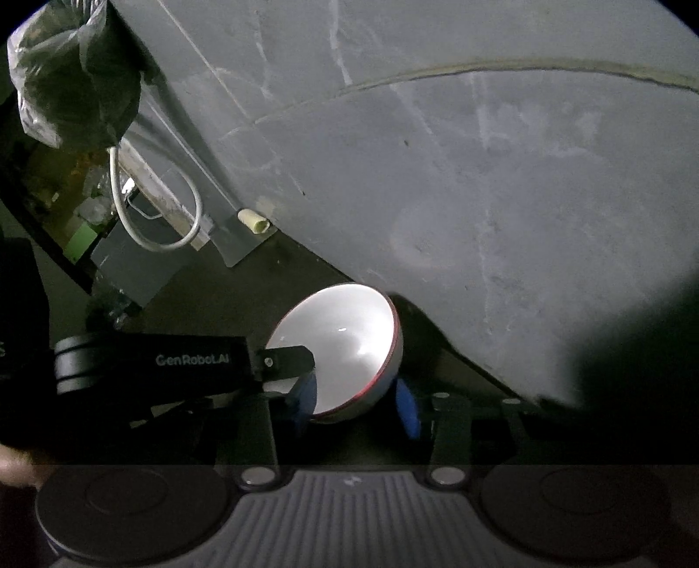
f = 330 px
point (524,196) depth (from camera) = 5.5 centimetres
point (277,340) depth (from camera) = 17.8 centimetres
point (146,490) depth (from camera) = 4.3 centimetres
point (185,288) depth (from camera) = 42.3 centimetres
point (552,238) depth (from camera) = 5.6 centimetres
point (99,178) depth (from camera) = 131.6 centimetres
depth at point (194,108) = 22.5 centimetres
